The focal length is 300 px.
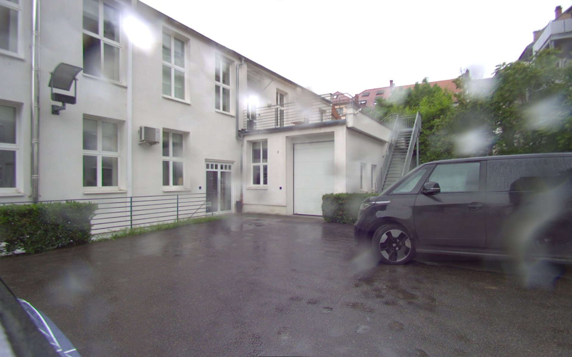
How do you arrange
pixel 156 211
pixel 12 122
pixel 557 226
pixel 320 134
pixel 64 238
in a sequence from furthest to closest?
pixel 320 134 > pixel 156 211 > pixel 12 122 > pixel 64 238 > pixel 557 226

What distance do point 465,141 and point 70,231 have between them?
16.8 m

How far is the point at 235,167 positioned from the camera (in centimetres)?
1506

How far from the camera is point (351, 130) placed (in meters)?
12.7

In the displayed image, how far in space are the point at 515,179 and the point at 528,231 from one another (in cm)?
76

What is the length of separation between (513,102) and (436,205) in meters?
14.5

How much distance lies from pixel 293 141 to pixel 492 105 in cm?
1027

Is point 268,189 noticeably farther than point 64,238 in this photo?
Yes

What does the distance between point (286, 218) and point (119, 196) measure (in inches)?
253

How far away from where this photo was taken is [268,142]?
47.1 ft

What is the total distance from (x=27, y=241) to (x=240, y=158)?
10.1 m

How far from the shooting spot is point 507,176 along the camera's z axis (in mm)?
4687

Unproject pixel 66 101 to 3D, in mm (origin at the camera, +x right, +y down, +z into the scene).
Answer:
(-6053, -2102, 8383)

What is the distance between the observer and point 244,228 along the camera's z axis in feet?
49.6

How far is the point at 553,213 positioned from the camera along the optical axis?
4.37 meters

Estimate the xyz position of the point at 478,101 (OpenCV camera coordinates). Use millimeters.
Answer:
(9784, -3680, 14811)

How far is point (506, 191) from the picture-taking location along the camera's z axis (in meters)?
4.58

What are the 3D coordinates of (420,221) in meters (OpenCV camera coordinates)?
(2.37, 0.73, 5.09)

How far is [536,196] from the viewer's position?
14.8 ft

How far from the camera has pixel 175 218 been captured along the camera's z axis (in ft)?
39.1

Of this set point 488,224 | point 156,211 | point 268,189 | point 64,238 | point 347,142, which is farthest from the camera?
point 268,189

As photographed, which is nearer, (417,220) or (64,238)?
(417,220)

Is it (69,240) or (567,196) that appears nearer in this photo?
(567,196)
